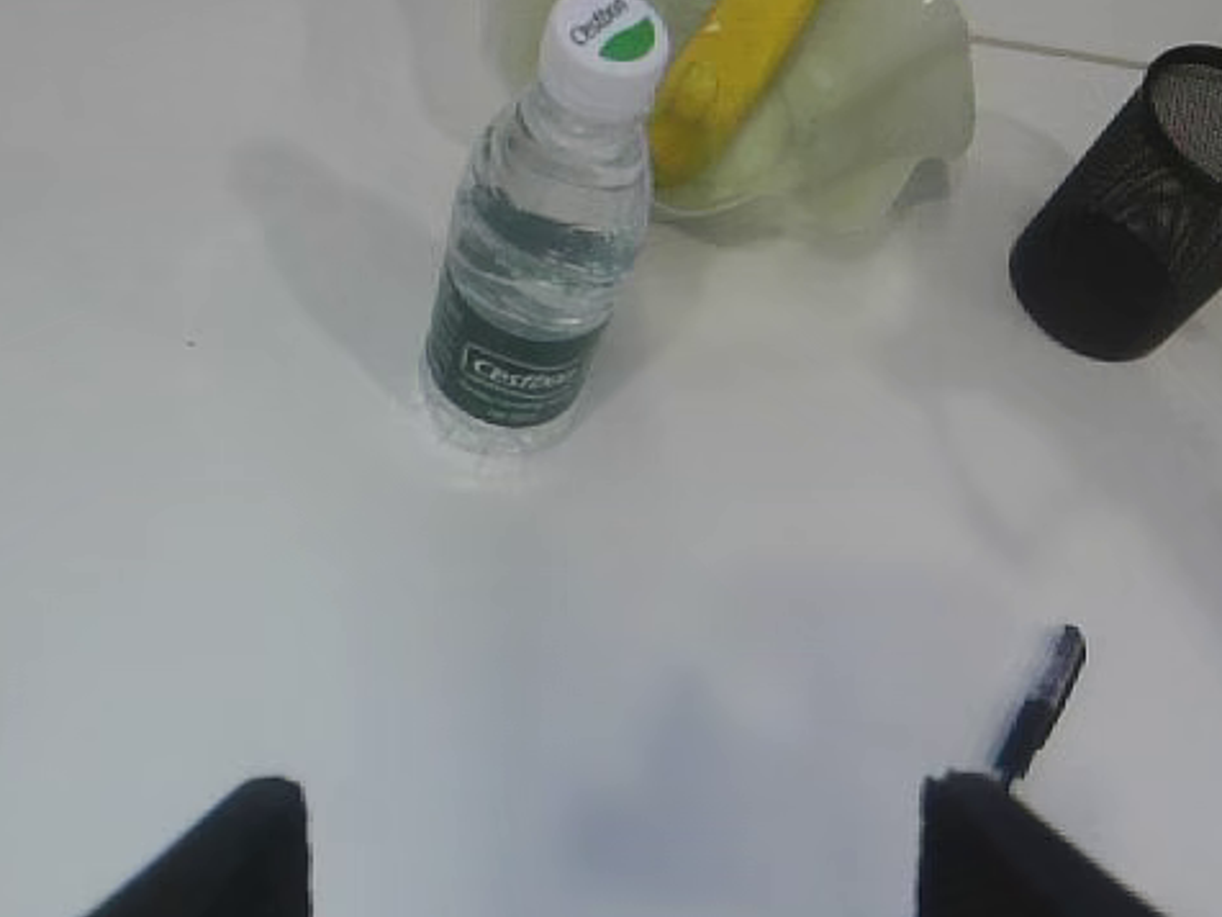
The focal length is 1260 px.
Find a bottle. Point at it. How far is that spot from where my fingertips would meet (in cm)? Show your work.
Where the fingertips would meet: at (617, 866), depth ≈ 12.0 cm
Bottle: at (550, 217), depth ≈ 35.7 cm
Ahead = object depth - fingertip depth = 35.7 - 12.0 = 23.7 cm
Right of the fingertips ≈ -1.4 cm
Down from the fingertips ≈ -12.1 cm
Total distance = √(ahead² + right² + down²) = √(23.7² + (-1.4)² + (-12.1)²) = 26.6 cm
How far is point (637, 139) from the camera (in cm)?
34.7
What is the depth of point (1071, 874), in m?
0.097
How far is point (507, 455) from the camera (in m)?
0.459
